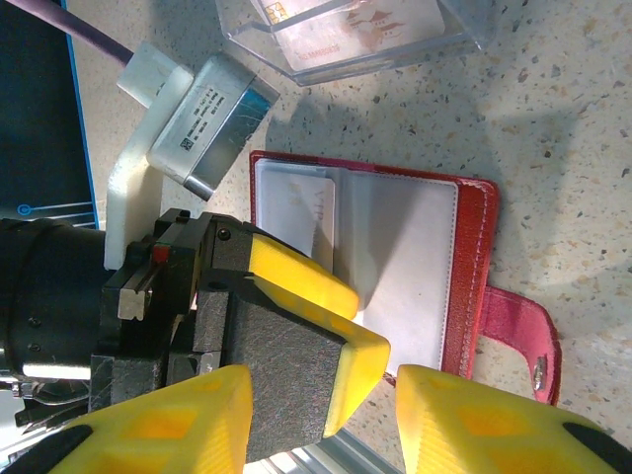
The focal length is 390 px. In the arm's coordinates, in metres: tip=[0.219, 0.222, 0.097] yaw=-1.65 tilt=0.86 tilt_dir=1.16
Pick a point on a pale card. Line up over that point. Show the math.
Pale card: at (296, 212)
Spot straight below the gripper: (481, 300)
Offset right in the image ≈ -0.102 m
Offset up in the image ≈ 0.024 m
Image right, in the arm's axes = (cos(yaw), sin(yaw)) = (cos(-1.65), sin(-1.65)) = (-0.079, -0.997)
Image up, in the arm's axes = (-sin(yaw), cos(yaw)) = (0.997, -0.079)
Move = offset right × image right + offset up × image up = -0.102 × (-0.079, -0.997) + 0.024 × (0.997, -0.079) = (0.032, 0.100) m
Goal = tip + move = (0.219, 0.222) + (0.032, 0.100) = (0.251, 0.322) m
Length of the move = √(0.032² + 0.100²) = 0.105 m
Already lined up (within 0.02 m)? 0.105 ≥ 0.02, so no
